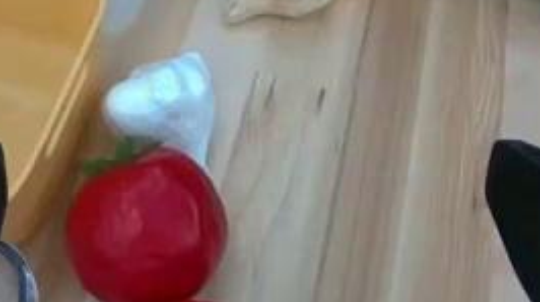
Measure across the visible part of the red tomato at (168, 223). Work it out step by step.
Actual size ≈ 6.5 cm
Edge pixels: (70, 260), (222, 204)
Apparent size = √((222 − 70)² + (260 − 204)²) = 162 px
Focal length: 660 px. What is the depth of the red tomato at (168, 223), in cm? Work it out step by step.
Depth = focal length × actual size / apparent size = 660 × 6.5 / 162 = 26.5 cm
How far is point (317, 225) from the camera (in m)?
0.316
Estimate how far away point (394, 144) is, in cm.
33.8
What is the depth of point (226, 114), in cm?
34.8
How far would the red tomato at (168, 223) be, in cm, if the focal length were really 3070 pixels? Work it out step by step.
Depth = focal length × actual size / apparent size = 3070 × 6.5 / 162 = 123.2 cm
